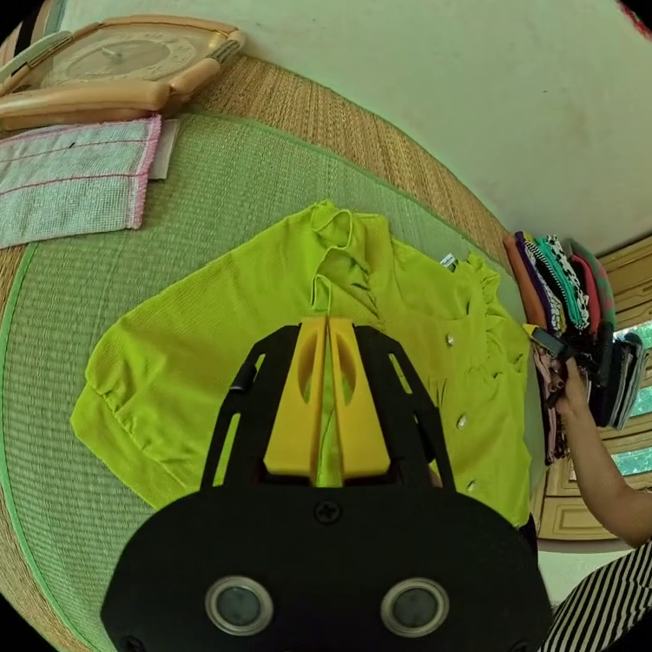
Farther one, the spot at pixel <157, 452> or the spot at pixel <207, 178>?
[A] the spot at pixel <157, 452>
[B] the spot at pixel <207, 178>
B
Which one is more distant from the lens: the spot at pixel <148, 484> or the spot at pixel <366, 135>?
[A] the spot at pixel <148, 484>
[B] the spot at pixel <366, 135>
B
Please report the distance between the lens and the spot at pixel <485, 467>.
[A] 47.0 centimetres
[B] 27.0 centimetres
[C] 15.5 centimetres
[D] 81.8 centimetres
A
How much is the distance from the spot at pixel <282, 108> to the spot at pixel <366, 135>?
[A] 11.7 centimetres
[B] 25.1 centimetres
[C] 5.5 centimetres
B
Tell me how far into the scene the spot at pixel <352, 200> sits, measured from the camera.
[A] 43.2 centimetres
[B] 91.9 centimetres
A
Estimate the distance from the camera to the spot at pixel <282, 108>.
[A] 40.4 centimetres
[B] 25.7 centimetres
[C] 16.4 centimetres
A
